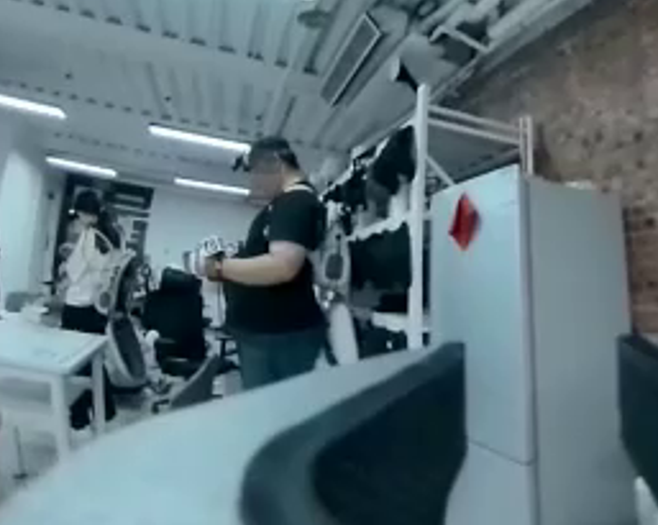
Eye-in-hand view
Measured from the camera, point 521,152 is 1.6 metres away.
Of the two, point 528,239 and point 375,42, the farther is point 375,42.
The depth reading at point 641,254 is 1.1 metres.
